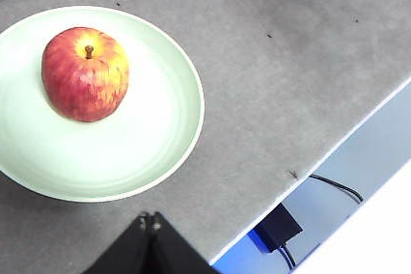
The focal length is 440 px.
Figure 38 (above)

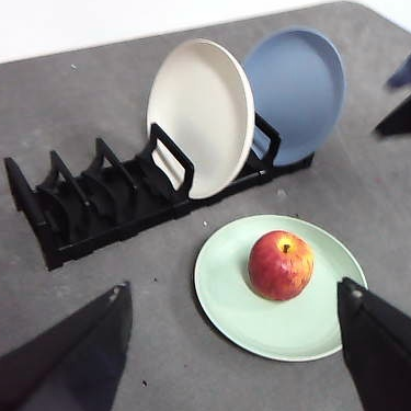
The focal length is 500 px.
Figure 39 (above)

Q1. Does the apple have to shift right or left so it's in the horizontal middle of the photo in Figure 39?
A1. left

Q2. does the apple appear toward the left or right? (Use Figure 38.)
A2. left

